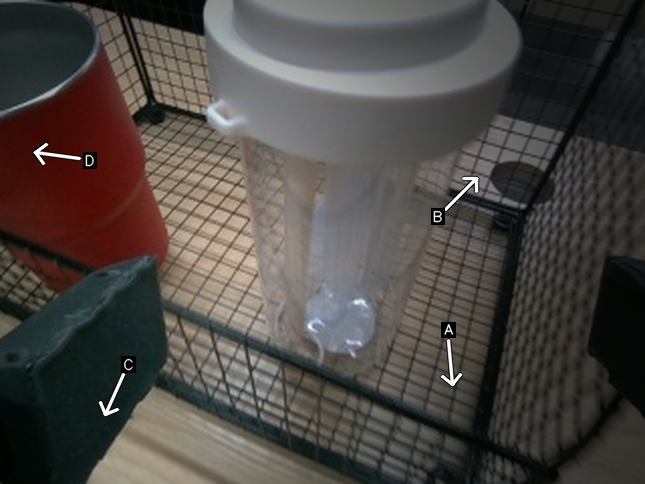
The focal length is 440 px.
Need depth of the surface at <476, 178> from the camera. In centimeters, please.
Roughly 33.5cm.
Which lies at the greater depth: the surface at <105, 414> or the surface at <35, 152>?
The surface at <35, 152>.
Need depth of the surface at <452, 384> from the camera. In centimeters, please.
Roughly 23.1cm.
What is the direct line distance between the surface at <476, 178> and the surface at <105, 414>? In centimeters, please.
Roughly 31.7cm.
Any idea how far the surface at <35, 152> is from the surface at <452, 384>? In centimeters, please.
Roughly 21.5cm.
